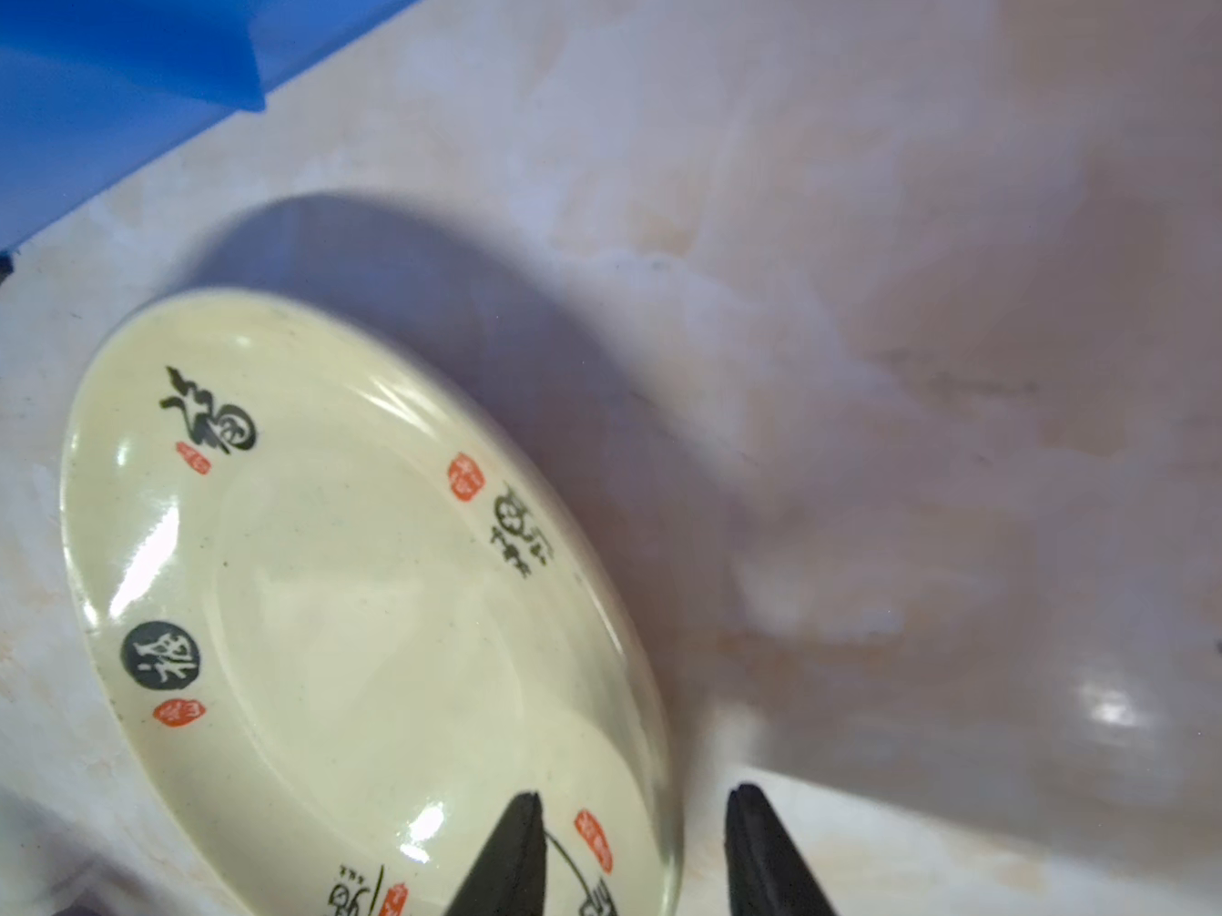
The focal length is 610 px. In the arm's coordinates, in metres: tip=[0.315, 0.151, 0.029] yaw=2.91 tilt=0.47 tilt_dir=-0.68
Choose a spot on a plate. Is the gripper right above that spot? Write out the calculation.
Plate: at (363, 645)
Spot straight below the gripper: (642, 799)
Offset right in the picture ≈ -0.069 m
Offset up in the picture ≈ 0.005 m
Picture right, in the arm's axes = (cos(yaw), sin(yaw)) = (cos(2.91), sin(2.91)) = (-0.973, 0.230)
Picture up, in the arm's axes = (-sin(yaw), cos(yaw)) = (-0.230, -0.973)
Move = offset right × picture right + offset up × picture up = -0.069 × (-0.973, 0.230) + 0.005 × (-0.230, -0.973) = (0.066, -0.021) m
Goal = tip + move = (0.315, 0.151) + (0.066, -0.021) = (0.381, 0.130) m
Length of the move = √(0.066² + (-0.021)²) = 0.069 m
Lined up (within 0.02 m)? 0.069 ≥ 0.02, so no
